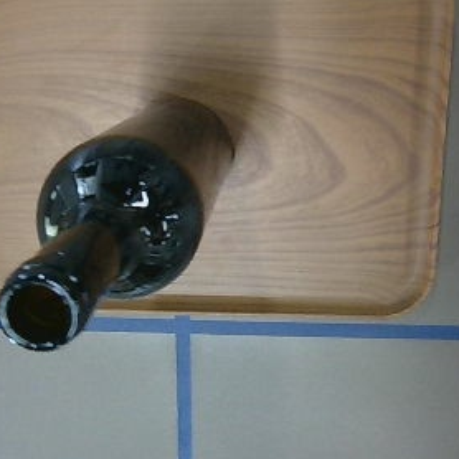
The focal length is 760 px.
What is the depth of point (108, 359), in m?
0.533
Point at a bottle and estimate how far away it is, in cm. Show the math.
Location: (127, 202)
Edges: (70, 153), (151, 291)
Apparent span = √((151 − 70)² + (291 − 153)²) = 160 px
Real span ≈ 6.9 cm
Depth = focal length × real span / apparent span = 760 × 6.9 / 160 = 32.8 cm
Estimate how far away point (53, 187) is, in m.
0.329
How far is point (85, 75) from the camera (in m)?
0.481
